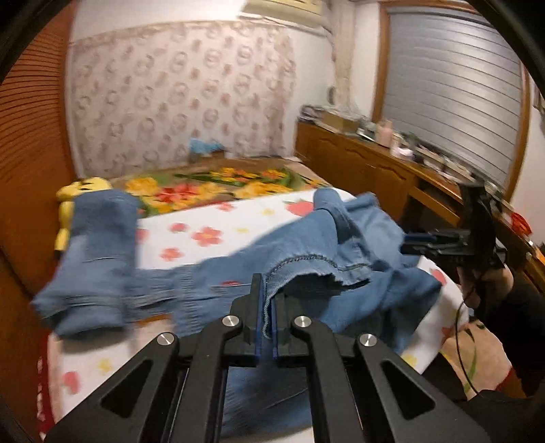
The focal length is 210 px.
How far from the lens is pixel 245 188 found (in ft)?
3.616

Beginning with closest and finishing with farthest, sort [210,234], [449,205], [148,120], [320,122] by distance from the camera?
[210,234] < [449,205] < [148,120] < [320,122]

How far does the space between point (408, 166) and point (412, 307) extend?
4.380 feet

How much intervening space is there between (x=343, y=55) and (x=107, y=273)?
249.5cm

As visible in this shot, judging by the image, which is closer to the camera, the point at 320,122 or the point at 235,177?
the point at 235,177

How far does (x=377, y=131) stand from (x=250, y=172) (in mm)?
1203

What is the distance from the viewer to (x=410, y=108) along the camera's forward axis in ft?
4.402

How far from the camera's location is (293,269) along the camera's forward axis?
12.8cm

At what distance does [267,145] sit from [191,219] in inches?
76.65

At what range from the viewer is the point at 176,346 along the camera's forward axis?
0.208 ft

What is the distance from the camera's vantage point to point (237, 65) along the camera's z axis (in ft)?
5.139

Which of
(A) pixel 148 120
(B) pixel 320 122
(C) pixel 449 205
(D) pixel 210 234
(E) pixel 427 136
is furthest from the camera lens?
(B) pixel 320 122

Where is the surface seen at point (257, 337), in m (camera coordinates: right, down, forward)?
(-0.005, 0.042, 0.075)

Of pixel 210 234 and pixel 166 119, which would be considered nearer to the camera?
pixel 210 234

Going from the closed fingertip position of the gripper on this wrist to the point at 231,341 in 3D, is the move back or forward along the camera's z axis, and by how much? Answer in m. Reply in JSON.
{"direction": "back", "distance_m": 0.059}

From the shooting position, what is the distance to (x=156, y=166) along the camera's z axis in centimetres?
177.4

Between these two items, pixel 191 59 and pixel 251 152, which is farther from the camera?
pixel 251 152

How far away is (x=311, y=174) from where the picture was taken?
1.411 meters

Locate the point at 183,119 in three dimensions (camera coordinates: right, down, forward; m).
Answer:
(-0.797, -1.016, 1.671)

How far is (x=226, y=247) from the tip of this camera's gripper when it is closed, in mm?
226

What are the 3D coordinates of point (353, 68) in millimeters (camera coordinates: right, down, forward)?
(880, -1685, 1621)

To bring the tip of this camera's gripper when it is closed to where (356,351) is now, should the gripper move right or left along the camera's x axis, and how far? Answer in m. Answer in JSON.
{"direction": "right", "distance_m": 0.032}

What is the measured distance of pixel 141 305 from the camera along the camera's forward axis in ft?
0.647

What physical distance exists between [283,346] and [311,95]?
250.7cm

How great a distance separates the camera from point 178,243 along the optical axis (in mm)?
343

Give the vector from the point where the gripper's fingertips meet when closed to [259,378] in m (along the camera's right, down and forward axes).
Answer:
(-0.008, 0.086, 0.010)

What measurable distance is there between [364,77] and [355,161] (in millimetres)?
994
